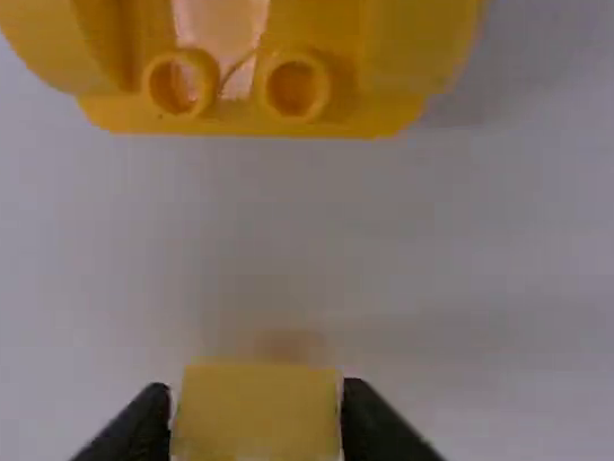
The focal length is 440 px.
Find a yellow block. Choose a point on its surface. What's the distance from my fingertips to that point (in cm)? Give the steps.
Where the fingertips would meet: pixel (258, 406), depth ≈ 9.5 cm
Yellow block: pixel (256, 425), depth ≈ 8.5 cm
Ahead = object depth − fingertip depth = 8.5 − 9.5 = -1.0 cm
Right of the fingertips ≈ 0.0 cm
Down from the fingertips ≈ 0.0 cm
Distance = √(ahead² + right² + down²) = √((-1.0)² + 0.0² + 0.0²) = 1.0 cm
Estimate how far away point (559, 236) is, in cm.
8.5
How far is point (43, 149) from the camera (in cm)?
9.2
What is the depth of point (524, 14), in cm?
6.8
